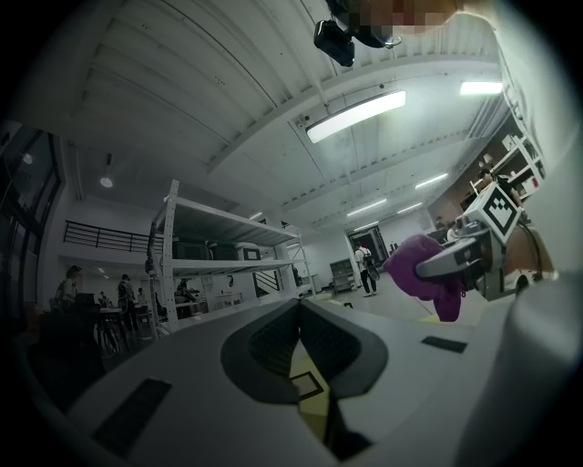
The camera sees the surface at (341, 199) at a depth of three hundred sixty-four centimetres.
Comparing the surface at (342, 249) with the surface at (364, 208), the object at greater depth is the surface at (342, 249).
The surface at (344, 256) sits five hundred seven centimetres from the camera.
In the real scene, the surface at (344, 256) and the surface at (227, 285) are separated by four hundred forty-five centimetres, point to point.
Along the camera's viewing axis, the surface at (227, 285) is four hundred forty centimetres out.
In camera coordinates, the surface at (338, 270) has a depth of five hundred six centimetres.
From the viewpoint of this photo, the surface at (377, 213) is five hundred thirty centimetres away.
